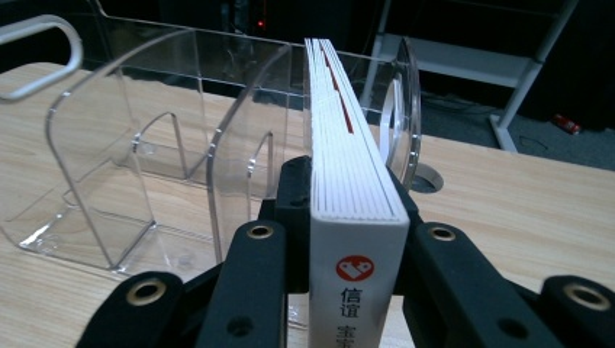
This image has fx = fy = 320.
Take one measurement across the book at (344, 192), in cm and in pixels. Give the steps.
Actual size ≈ 2.0 cm
Edge pixels: (311, 193), (397, 191)
Apparent size = √((397 − 311)² + (193 − 191)²) = 86 px
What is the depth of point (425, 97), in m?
1.898
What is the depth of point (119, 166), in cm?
19.6
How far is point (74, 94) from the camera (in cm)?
15.3
